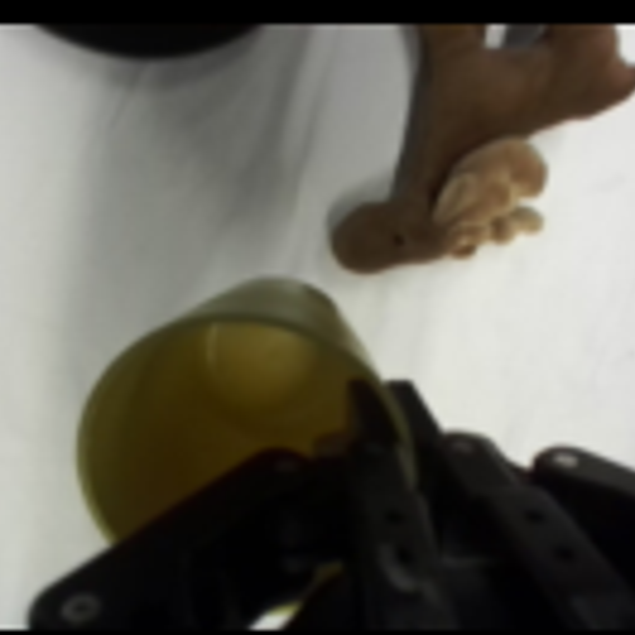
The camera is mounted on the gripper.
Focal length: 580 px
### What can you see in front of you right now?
My black gripper is at a yellowish cup lying on a white surface, with a brown toy animal with antlers nearby and part of a dark object at the top edge.

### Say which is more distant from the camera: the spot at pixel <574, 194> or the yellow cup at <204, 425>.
The spot at pixel <574, 194> is further.

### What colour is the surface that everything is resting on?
The surface is white.

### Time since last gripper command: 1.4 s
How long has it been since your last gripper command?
1.4 seconds

